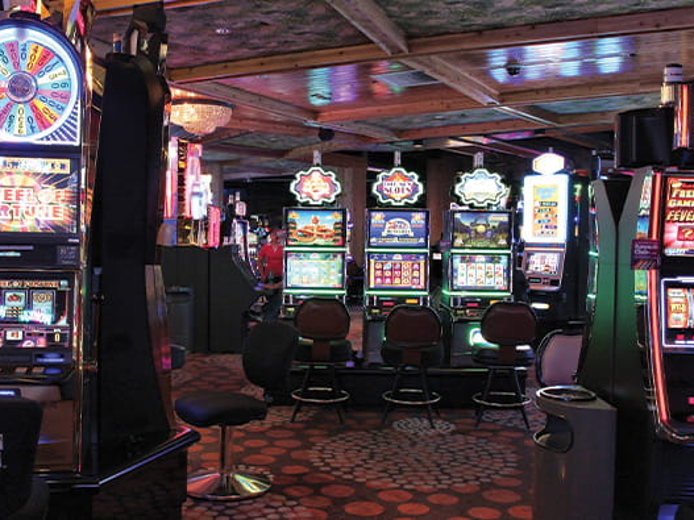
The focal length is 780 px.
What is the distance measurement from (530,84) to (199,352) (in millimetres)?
4899

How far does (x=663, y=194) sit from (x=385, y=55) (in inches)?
130

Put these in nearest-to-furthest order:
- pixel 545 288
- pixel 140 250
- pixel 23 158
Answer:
1. pixel 23 158
2. pixel 140 250
3. pixel 545 288

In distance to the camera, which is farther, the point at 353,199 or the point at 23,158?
the point at 353,199

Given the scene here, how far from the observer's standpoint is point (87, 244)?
3048 mm

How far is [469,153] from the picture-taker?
593 inches

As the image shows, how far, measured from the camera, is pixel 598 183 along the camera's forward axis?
3.77m

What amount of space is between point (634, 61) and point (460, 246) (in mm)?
2284

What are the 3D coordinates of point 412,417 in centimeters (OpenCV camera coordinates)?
(52, 126, 619)

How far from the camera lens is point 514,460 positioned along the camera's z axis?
16.5 feet

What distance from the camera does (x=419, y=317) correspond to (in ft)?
20.0

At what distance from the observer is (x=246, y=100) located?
816 centimetres

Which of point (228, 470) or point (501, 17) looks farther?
point (501, 17)

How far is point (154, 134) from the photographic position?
11.4 ft

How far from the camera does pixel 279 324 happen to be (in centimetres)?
457

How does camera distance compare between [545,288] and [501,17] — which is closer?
[501,17]

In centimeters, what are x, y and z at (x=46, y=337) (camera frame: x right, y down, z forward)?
(-119, 31, 305)

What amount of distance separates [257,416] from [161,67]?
1831 mm

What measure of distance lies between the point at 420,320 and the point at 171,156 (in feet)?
16.0

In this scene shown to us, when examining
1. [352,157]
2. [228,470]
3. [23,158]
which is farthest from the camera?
[352,157]

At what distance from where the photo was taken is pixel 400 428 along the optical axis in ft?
19.1

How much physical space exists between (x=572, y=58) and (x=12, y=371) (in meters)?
5.34

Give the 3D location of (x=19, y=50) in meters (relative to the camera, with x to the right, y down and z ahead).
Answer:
(-1.25, -0.80, 2.93)
